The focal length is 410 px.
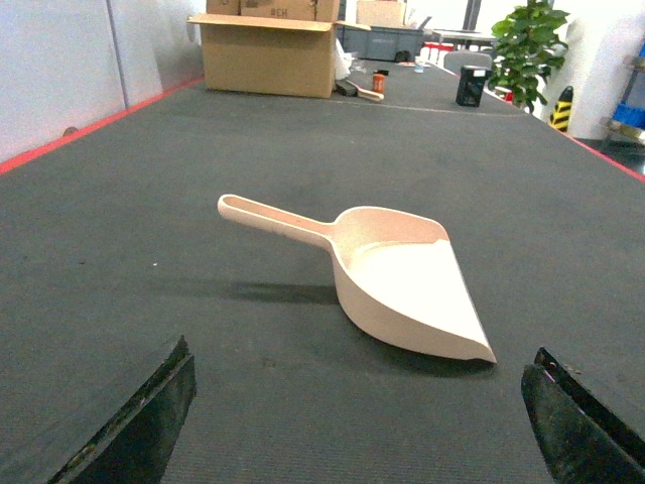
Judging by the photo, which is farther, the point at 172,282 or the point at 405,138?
the point at 405,138

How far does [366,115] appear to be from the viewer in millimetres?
1271

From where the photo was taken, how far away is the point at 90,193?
0.656 metres

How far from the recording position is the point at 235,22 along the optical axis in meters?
1.309

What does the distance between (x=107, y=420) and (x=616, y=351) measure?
477 mm

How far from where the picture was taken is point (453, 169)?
880mm

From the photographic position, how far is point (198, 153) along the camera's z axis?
86.2 cm

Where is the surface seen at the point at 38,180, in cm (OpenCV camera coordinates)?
(-49.9, -12.1, 68.9)

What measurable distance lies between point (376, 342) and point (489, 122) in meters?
1.142

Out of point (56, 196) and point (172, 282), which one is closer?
point (172, 282)

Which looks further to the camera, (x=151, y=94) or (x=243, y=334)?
(x=151, y=94)

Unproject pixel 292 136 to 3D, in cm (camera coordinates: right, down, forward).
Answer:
(-9.5, -28.9, 101.5)

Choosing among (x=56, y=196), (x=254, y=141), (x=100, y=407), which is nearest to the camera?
(x=100, y=407)

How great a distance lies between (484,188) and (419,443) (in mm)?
611

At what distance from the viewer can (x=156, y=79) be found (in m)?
1.352

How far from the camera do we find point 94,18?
3.243 feet

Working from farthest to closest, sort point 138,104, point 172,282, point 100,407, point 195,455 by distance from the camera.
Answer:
point 138,104 > point 172,282 > point 195,455 > point 100,407

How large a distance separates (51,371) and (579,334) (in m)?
0.510

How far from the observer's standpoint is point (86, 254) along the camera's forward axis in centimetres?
49.9

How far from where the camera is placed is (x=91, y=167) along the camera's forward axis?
29.69 inches

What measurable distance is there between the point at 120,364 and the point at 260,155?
60.5cm

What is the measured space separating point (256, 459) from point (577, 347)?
33.2cm

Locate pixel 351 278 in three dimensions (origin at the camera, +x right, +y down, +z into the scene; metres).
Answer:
(0.019, 0.025, 0.374)
